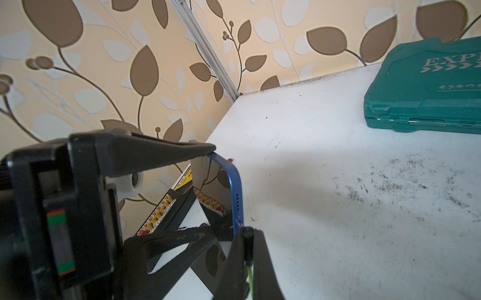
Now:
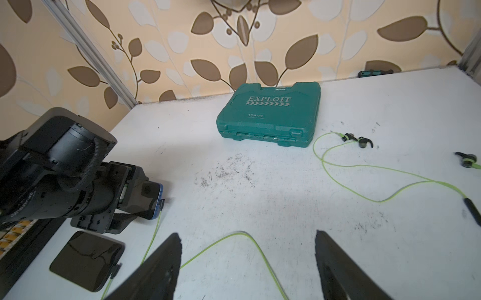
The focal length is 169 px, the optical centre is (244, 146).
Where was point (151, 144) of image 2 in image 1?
[261, 137]
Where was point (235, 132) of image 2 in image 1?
[407, 118]
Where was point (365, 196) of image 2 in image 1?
out of view
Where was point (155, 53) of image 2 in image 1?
[264, 33]
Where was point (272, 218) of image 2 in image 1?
out of view
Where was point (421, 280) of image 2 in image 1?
out of view
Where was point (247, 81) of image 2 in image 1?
[394, 44]
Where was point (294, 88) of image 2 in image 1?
out of view
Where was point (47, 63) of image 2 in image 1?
[176, 63]
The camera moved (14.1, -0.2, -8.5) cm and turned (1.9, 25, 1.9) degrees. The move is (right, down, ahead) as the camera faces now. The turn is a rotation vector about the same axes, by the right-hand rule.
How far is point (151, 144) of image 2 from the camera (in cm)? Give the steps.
In image 1: (261, 137)
Lens distortion: small
Corrected for the turn = (261, 137) rotated by (-1.9, -25, -1.9) degrees = (185, 143)
Parallax in x = 185 - 151 = 34 px
Pixels from centre = 185 - 244 = -59 px
Depth = (focal length * move right - pixels from centre * move ahead) / parallax = (169 * 14.1 - (-59) * (-8.5)) / 34 = (2382.9 - 501.5) / 34 = 1881.4 / 34 = 55.3 cm
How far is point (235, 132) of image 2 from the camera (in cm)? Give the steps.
In image 1: (407, 118)
Lens distortion: small
Corrected for the turn = (407, 118) rotated by (-1.9, -25, -1.9) degrees = (301, 127)
Parallax in x = 301 - 235 = 66 px
Pixels from centre = 301 - 244 = 57 px
Depth = (focal length * move right - pixels from centre * move ahead) / parallax = (169 * 14.1 - 57 * (-8.5)) / 66 = (2382.9 - (-484.5)) / 66 = 2867.4 / 66 = 43.4 cm
